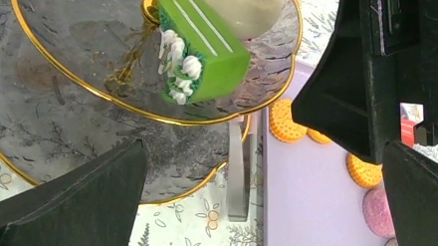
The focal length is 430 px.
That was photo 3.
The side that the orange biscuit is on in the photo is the right.
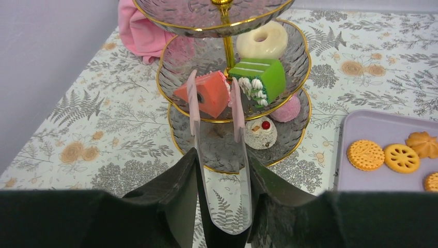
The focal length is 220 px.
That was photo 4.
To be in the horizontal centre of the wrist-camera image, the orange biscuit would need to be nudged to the left.
